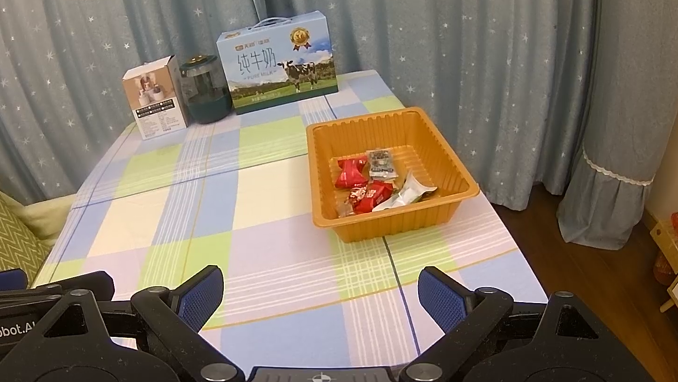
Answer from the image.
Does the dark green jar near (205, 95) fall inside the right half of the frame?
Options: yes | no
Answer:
no
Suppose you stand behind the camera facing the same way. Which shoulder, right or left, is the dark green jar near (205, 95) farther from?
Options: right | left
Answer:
right
